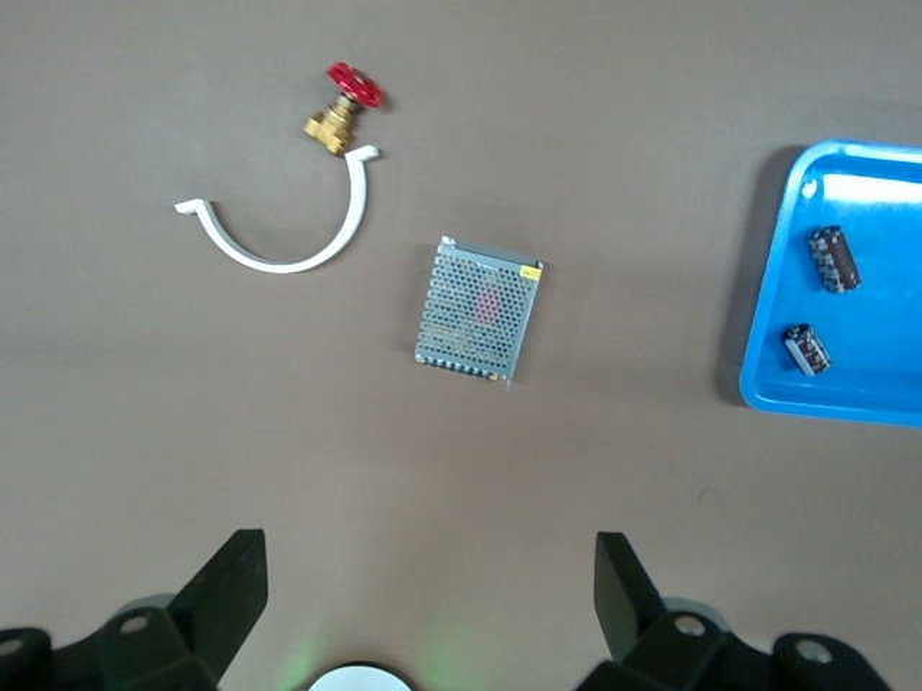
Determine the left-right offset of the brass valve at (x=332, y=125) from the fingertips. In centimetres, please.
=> 11.2 left
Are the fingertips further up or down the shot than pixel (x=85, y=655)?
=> up
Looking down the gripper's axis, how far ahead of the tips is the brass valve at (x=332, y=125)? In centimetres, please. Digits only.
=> 36.5
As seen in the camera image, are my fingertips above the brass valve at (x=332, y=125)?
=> no
